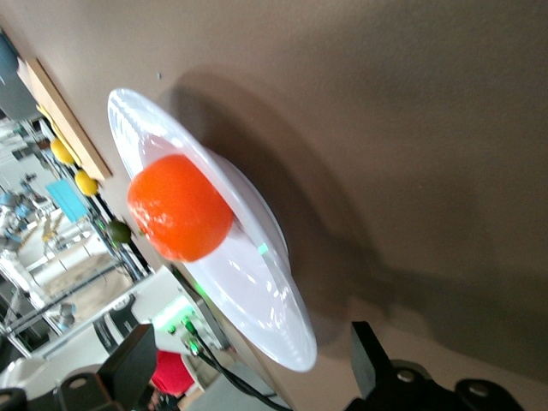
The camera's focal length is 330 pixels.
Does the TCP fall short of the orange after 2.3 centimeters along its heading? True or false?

True

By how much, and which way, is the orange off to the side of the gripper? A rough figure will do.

Something like 5 centimeters left.

